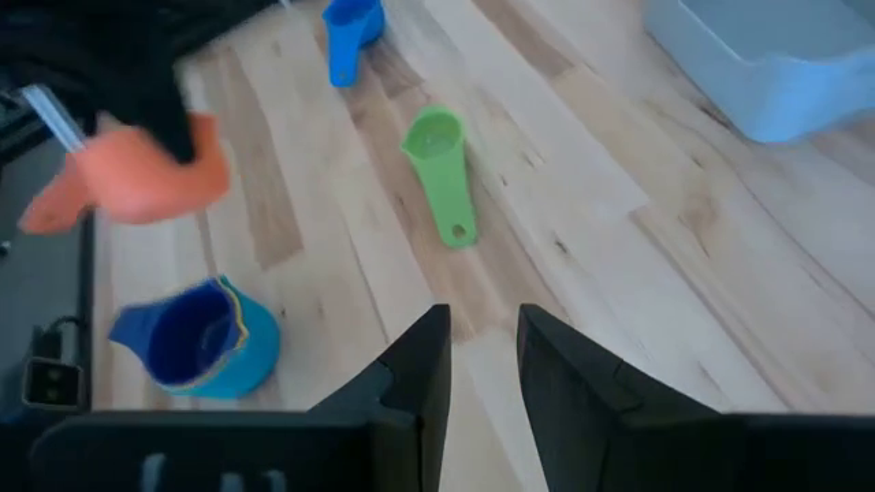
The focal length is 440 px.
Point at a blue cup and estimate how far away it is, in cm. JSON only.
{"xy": [201, 335], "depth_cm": 35.7}
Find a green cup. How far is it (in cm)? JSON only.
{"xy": [432, 145], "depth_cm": 39.5}
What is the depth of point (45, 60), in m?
0.20
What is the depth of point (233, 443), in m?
0.03
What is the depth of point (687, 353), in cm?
27.2
